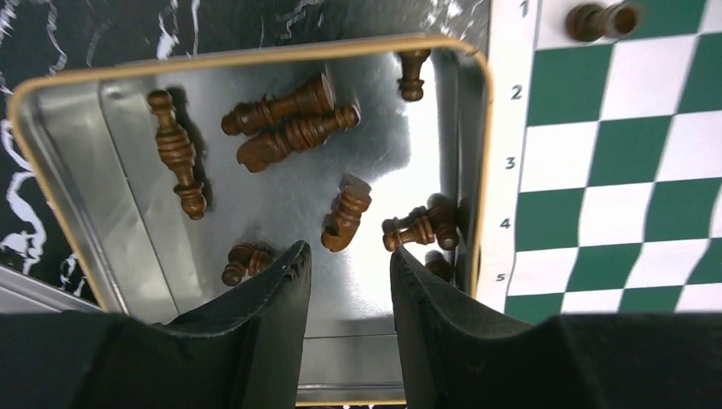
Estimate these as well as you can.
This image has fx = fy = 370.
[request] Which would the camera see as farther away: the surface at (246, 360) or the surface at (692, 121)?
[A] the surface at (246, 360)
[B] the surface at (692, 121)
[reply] [B]
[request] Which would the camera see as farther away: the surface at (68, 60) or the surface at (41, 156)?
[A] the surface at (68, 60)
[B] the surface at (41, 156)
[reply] [A]
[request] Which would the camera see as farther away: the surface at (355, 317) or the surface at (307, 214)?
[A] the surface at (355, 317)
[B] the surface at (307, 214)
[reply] [A]
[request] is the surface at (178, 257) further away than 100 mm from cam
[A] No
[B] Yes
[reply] [B]
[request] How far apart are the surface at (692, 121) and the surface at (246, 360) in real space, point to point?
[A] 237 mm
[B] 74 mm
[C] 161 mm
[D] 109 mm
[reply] [A]
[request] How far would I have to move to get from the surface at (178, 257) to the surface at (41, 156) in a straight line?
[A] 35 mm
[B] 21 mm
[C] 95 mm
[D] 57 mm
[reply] [C]
